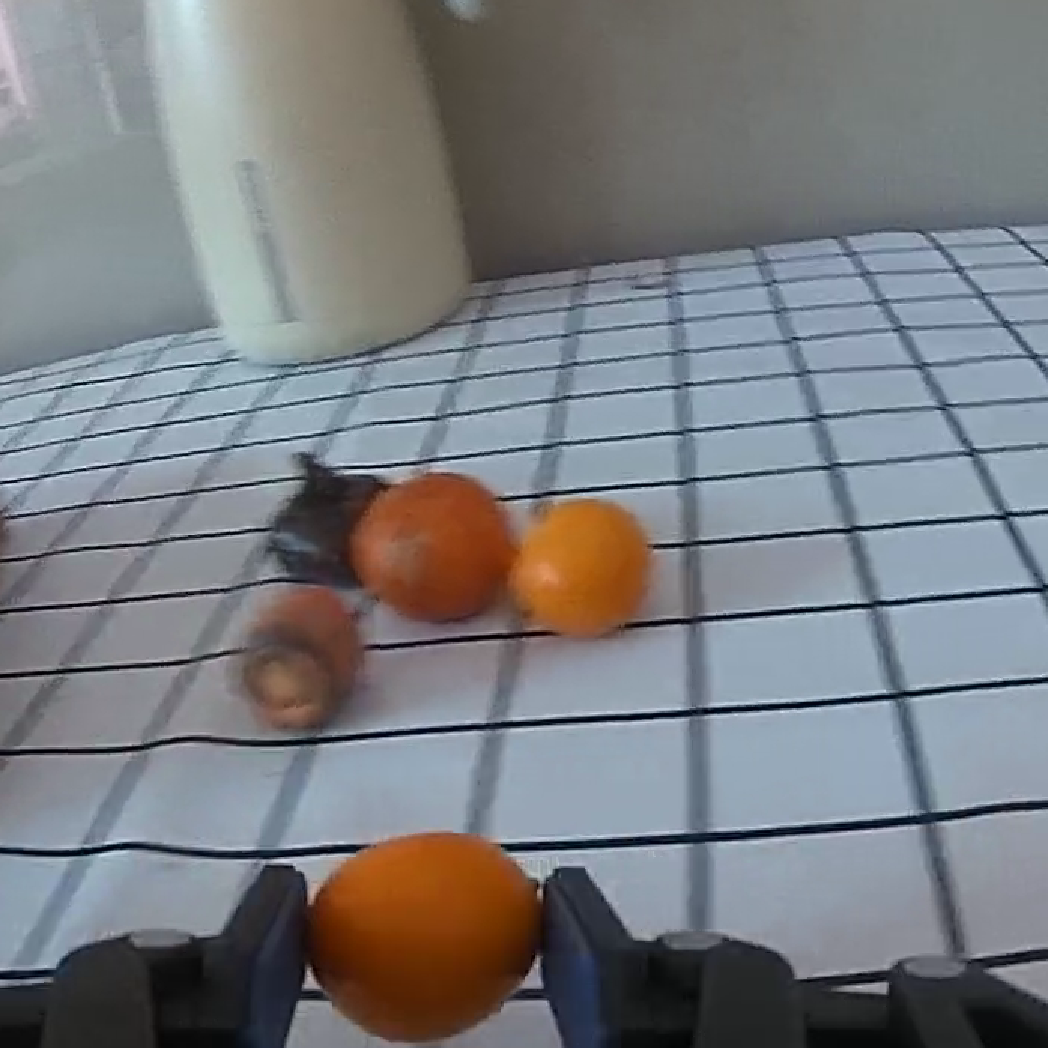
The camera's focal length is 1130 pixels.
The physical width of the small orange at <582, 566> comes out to 1.3 inches.
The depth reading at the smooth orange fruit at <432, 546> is 11.6 inches.
